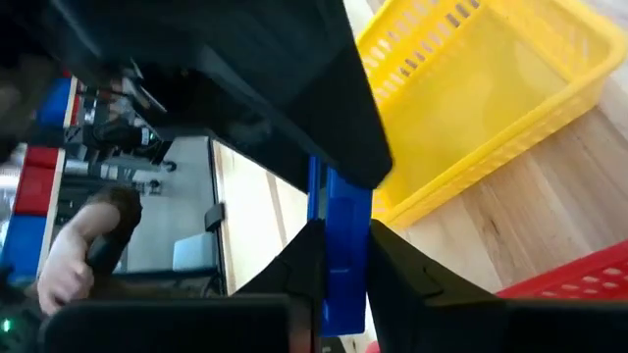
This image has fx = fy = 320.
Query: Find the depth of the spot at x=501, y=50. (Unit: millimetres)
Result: 184
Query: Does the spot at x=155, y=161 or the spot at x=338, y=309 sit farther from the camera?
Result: spot at x=155, y=161
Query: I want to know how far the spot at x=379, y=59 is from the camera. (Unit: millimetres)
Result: 211
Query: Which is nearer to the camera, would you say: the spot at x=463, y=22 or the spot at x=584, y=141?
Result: spot at x=584, y=141
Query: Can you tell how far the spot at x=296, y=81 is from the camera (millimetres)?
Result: 74
